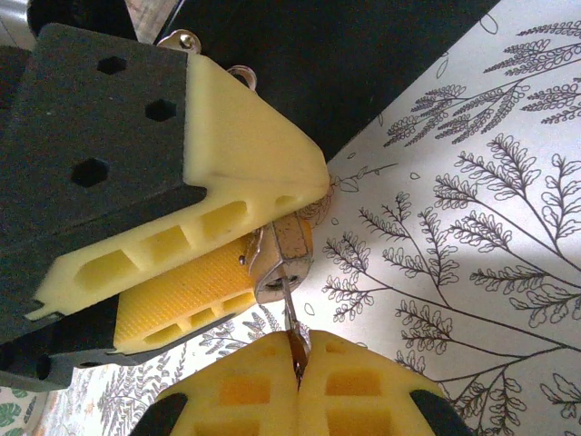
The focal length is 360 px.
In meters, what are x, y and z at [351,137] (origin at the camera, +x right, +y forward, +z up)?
(0.026, 0.156, 0.035)

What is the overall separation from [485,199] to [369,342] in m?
0.057

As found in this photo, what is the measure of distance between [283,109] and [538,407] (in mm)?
122

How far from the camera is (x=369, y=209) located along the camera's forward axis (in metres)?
0.134

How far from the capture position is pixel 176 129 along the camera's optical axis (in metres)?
0.075

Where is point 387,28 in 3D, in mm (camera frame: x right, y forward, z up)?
(33, 125, 67)

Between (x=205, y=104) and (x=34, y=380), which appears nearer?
(x=205, y=104)

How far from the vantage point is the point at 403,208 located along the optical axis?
12.3 cm

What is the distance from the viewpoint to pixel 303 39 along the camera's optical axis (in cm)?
12.3

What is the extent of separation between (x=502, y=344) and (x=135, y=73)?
0.108 meters

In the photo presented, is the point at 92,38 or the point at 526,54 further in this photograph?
the point at 526,54

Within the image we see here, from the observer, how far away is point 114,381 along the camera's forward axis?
0.896 ft

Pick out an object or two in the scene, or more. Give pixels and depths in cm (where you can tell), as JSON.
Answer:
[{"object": "dark-blue tin box", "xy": [363, 54], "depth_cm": 13.1}, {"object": "small brass padlock", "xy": [289, 258], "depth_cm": 11.6}, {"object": "thin key", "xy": [293, 319]}]

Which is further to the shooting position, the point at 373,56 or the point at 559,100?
the point at 373,56

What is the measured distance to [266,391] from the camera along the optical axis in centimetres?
7.0

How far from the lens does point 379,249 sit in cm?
12.5

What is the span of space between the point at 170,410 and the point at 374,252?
85 millimetres

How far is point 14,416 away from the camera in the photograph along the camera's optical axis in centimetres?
38.3
